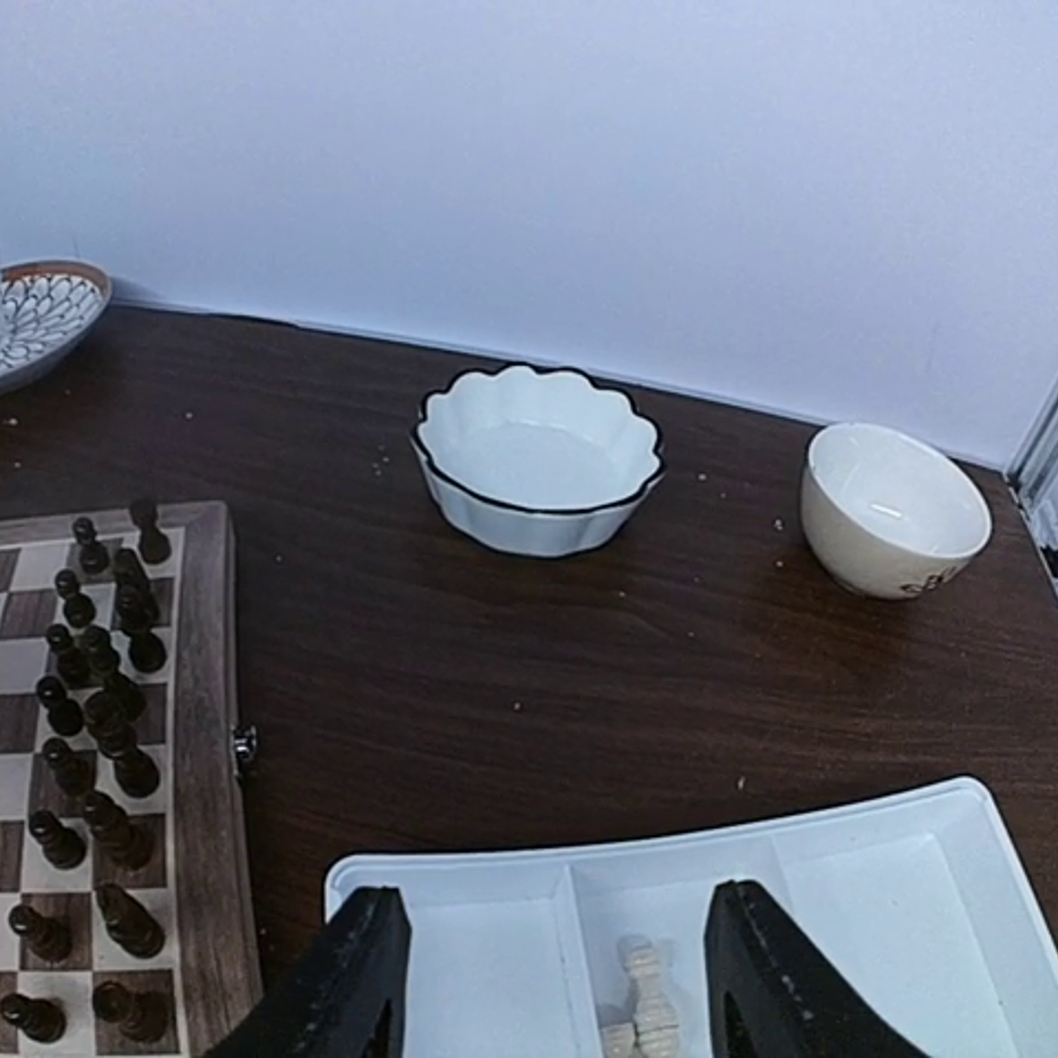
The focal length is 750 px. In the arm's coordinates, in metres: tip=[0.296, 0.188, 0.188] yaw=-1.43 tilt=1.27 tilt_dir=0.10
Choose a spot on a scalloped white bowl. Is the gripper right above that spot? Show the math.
Scalloped white bowl: at (538, 461)
Spot straight below the gripper: below the image
Error right in the image ≈ 0.010 m
Error up in the image ≈ 0.330 m
Image right, in the arm's axes = (cos(yaw), sin(yaw)) = (cos(-1.43), sin(-1.43)) = (0.140, -0.990)
Image up, in the arm's axes = (-sin(yaw), cos(yaw)) = (0.990, 0.140)
Move = error right * image right + error up * image up = 0.010 * (0.140, -0.990) + 0.330 * (0.990, 0.140) = (0.328, 0.036) m
Goal = tip + move = (0.296, 0.188) + (0.328, 0.036) = (0.624, 0.224) m
Length of the move = sqrt(0.328^2 + 0.036^2) = 0.330 m
Lined up (within 0.02 m)? 0.330 >= 0.02, so no
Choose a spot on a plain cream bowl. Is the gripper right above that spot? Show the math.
Plain cream bowl: at (891, 490)
Spot straight below the gripper: below the image
Error right in the image ≈ 0.229 m
Error up in the image ≈ 0.303 m
Image right, in the arm's axes = (cos(yaw), sin(yaw)) = (cos(-1.43), sin(-1.43)) = (0.140, -0.990)
Image up, in the arm's axes = (-sin(yaw), cos(yaw)) = (0.990, 0.140)
Move = error right * image right + error up * image up = 0.229 * (0.140, -0.990) + 0.303 * (0.990, 0.140) = (0.332, -0.184) m
Goal = tip + move = (0.296, 0.188) + (0.332, -0.184) = (0.628, 0.004) m
Length of the move = sqrt(0.332^2 + (-0.184)^2) = 0.380 m
Lined up (within 0.02 m)? 0.380 >= 0.02, so no
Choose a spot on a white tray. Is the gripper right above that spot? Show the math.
White tray: at (904, 882)
Spot straight below the gripper: below the image
Error right in the image ≈ 0.172 m
Error up in the image ≈ 0.069 m
Image right, in the arm's axes = (cos(yaw), sin(yaw)) = (cos(-1.43), sin(-1.43)) = (0.140, -0.990)
Image up, in the arm's axes = (-sin(yaw), cos(yaw)) = (0.990, 0.140)
Move = error right * image right + error up * image up = 0.172 * (0.140, -0.990) + 0.069 * (0.990, 0.140) = (0.092, -0.161) m
Goal = tip + move = (0.296, 0.188) + (0.092, -0.161) = (0.388, 0.027) m
Length of the move = sqrt(0.092^2 + (-0.161)^2) = 0.185 m
Lined up (within 0.02 m)? 0.185 >= 0.02, so no
